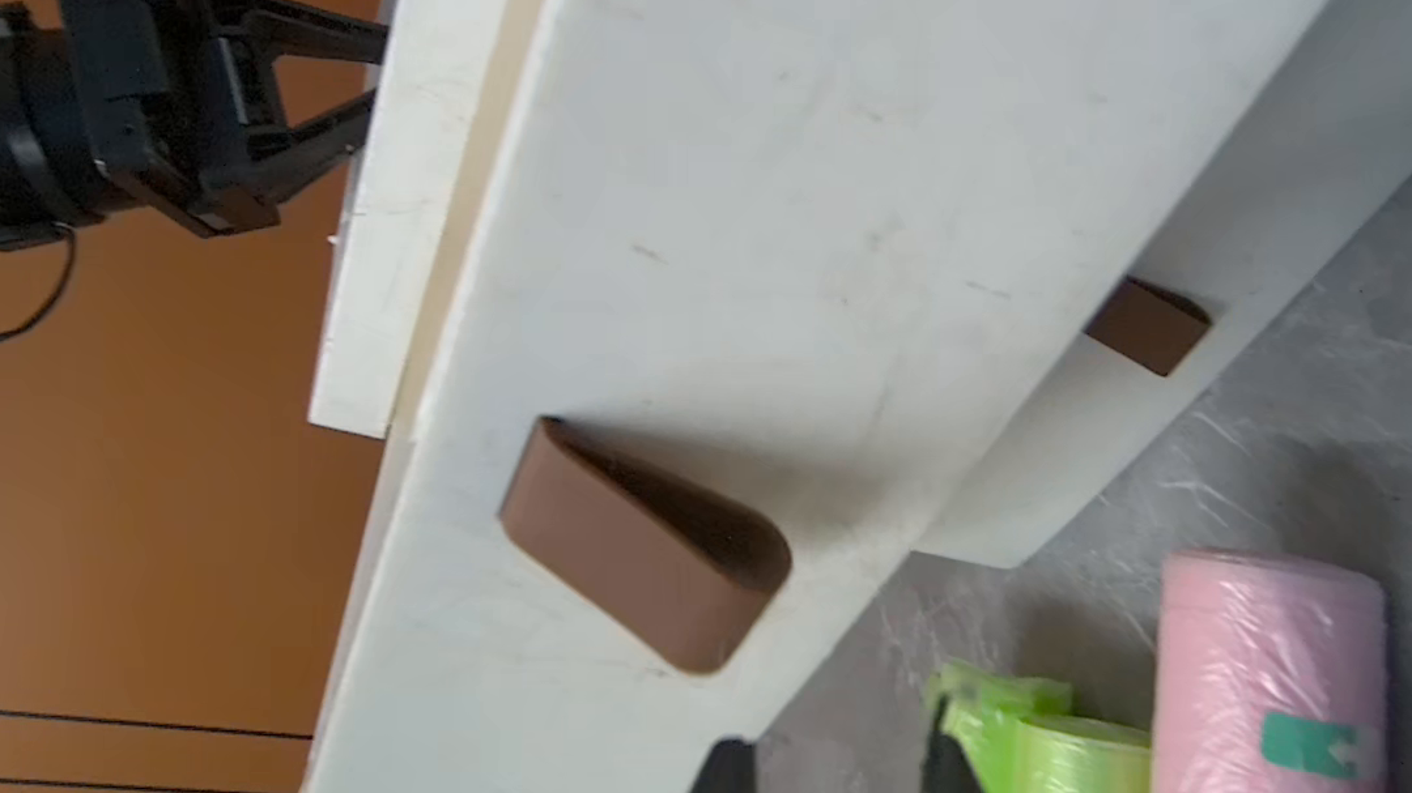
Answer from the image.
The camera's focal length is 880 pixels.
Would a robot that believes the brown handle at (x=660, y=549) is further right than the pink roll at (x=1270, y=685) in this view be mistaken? Yes.
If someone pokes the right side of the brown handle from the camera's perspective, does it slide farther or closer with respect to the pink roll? Farther.
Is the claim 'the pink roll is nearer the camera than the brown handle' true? No.
